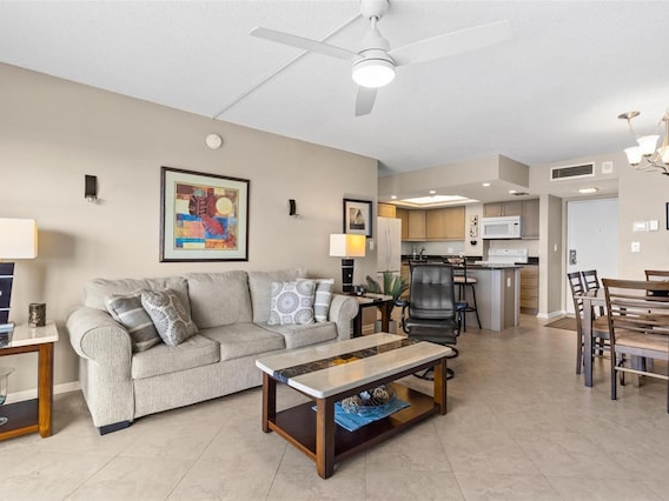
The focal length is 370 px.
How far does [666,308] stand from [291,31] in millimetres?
3155

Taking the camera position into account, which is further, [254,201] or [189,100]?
[254,201]

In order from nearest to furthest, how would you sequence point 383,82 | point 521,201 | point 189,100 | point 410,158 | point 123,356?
1. point 383,82
2. point 123,356
3. point 189,100
4. point 410,158
5. point 521,201

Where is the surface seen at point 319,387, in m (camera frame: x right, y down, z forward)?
(-0.07, 0.69, 1.84)

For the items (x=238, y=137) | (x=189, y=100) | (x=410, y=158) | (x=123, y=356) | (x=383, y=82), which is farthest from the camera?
(x=410, y=158)

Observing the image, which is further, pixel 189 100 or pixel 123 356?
pixel 189 100

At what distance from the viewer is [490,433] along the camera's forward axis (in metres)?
2.28

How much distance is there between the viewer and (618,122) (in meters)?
3.61

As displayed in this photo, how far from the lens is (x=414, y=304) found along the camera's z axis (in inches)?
159

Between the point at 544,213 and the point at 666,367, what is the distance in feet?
10.0

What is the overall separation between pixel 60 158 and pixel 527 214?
6.74 meters

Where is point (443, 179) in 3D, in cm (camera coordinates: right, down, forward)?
(160, -105, 538)

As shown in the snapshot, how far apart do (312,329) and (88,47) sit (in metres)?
2.60

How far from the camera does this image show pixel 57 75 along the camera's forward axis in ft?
9.12

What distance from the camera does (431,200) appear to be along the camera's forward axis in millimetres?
7173

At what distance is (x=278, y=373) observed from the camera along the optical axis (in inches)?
81.0

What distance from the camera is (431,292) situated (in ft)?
13.2

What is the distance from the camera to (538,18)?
6.60ft

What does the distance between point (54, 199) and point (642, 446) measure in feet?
14.0

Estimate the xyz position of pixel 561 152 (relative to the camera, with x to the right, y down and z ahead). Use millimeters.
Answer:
(2890, -1254, 4680)

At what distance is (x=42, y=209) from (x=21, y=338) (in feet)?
3.53

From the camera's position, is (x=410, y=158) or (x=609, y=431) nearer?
(x=609, y=431)

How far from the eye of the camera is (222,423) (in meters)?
2.39
